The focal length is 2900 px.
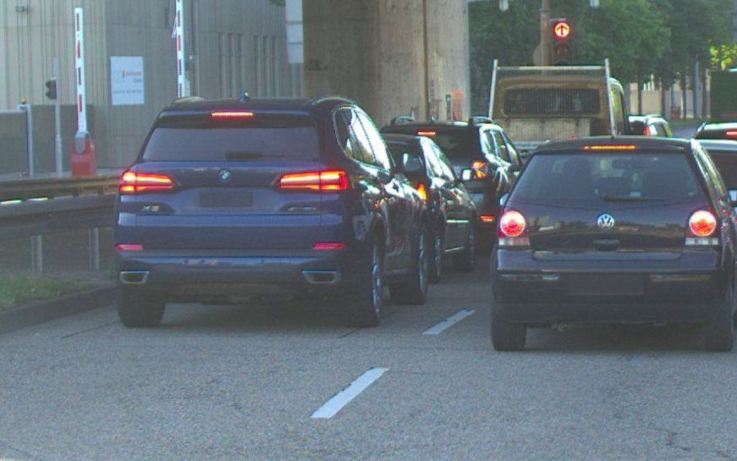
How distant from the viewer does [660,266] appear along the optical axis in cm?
1887

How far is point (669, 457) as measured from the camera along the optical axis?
517 inches

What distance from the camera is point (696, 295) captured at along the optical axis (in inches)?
744

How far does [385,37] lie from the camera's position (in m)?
45.2

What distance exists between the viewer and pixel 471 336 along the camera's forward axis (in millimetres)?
20261

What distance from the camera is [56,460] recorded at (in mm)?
12964

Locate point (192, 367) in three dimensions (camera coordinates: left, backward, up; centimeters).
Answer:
(108, -1790, -84)

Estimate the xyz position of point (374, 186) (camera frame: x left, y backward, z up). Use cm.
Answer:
(-4, -2135, 33)

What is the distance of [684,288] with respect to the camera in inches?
740

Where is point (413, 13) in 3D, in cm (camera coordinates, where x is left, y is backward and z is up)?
(-72, -4618, 343)

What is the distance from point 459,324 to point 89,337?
2871 mm

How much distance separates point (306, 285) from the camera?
21306 millimetres

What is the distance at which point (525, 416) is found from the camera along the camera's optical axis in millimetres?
15042

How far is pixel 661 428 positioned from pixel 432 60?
33.4m
